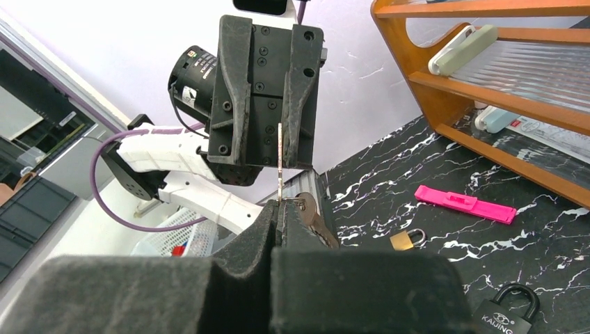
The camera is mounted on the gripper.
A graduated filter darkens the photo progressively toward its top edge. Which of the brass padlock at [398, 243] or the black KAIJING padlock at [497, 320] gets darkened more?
the brass padlock
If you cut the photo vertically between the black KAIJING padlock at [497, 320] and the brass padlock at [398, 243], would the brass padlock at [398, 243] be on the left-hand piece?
yes
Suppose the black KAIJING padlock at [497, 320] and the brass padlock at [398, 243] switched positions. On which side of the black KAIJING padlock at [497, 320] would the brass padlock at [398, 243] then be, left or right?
right
